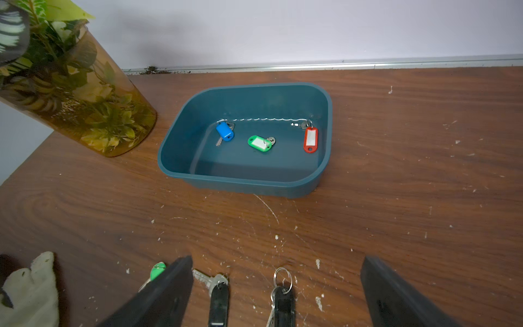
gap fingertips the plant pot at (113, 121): 17 inches
